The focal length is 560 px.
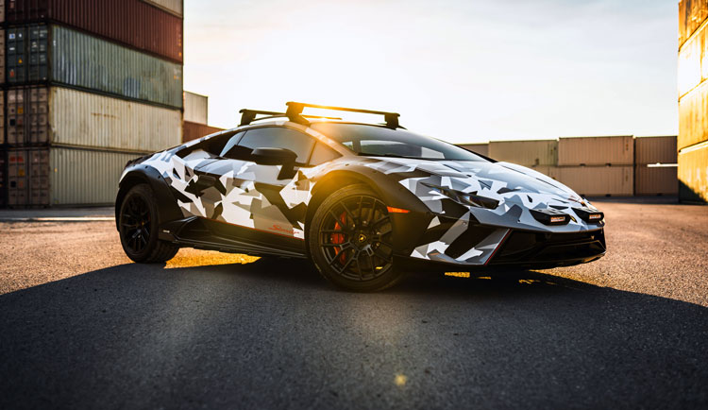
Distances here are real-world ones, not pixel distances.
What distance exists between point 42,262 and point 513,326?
182 inches

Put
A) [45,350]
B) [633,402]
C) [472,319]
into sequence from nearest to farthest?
[633,402] → [45,350] → [472,319]

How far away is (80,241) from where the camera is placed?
761cm

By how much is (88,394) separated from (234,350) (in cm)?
69

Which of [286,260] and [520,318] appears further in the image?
[286,260]

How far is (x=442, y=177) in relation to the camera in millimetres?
3621

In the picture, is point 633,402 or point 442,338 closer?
point 633,402

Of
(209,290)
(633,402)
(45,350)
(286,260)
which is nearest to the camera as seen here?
(633,402)

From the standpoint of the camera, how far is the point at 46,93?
881 inches

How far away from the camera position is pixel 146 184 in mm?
5469

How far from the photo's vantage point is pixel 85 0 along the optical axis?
23.8m

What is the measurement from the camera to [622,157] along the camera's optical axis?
41.2 meters

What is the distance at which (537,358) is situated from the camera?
2.47 m

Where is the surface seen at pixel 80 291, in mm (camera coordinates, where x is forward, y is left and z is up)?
(4012, 1963, -621)

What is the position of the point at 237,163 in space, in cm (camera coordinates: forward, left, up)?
(471, 98, 35)

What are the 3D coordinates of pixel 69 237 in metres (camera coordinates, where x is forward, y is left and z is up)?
(8.18, 4.17, -0.48)

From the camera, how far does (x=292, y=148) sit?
14.6ft

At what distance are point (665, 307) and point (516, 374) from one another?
1771mm

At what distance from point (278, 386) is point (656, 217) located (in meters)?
14.0

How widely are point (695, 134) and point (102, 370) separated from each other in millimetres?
25864

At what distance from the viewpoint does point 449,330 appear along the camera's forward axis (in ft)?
9.63

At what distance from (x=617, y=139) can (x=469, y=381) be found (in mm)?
43744

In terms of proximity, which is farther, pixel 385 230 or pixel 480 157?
pixel 480 157
